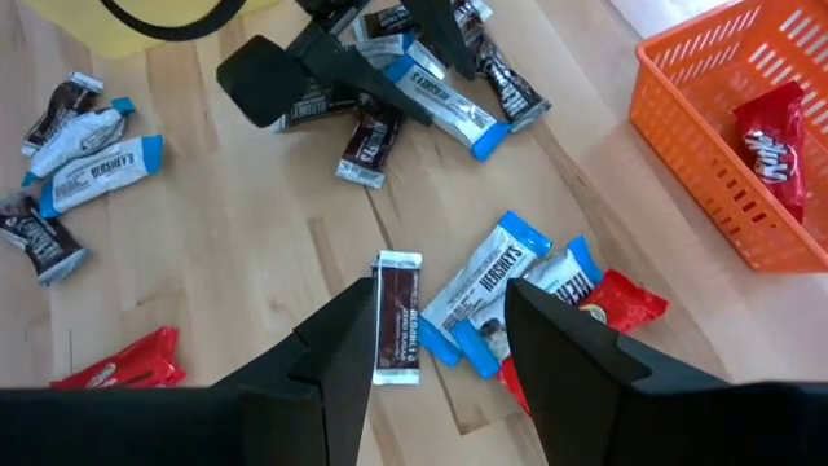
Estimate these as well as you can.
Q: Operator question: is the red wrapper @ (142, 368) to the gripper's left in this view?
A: Yes.
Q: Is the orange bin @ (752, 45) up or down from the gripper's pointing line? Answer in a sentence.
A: To aim directly at the orange bin @ (752, 45), the end effector must shift, in its own frame, up.
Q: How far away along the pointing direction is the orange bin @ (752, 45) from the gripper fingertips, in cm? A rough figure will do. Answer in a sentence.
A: The approach-axis offset between the TCP and the orange bin @ (752, 45) is 20 centimeters.
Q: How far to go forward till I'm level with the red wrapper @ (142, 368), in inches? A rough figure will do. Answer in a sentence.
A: The red wrapper @ (142, 368) lies ahead of the gripper tips, along the gripper axis, by 4 inches.
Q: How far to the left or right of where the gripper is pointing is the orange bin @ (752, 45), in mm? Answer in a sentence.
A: Measured sideways from the fingers, the position of the orange bin @ (752, 45) is 211 millimeters right.
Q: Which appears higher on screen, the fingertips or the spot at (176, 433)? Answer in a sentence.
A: In the photo, the fingertips appear higher than the spot at (176, 433).
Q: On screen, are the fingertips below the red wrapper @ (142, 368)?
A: No.
